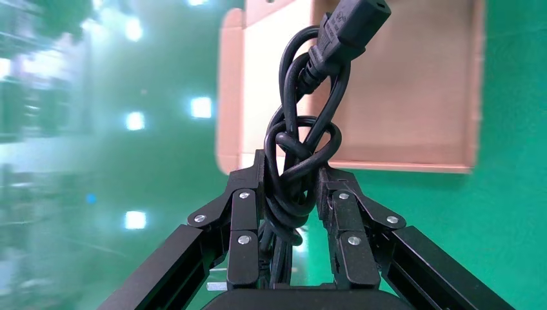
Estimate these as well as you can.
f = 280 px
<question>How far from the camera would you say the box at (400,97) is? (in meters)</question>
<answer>Depth: 0.353 m.</answer>
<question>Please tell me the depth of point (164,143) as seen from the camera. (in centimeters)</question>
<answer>I'd estimate 60.5 cm.</answer>
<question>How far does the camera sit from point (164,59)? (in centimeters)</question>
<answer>59.6 cm.</answer>
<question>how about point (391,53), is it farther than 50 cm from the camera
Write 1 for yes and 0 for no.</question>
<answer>0</answer>
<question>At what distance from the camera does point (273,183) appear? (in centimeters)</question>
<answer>Looks like 15.0 cm.</answer>
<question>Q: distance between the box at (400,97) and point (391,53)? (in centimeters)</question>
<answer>Roughly 5.7 cm in a straight line.</answer>
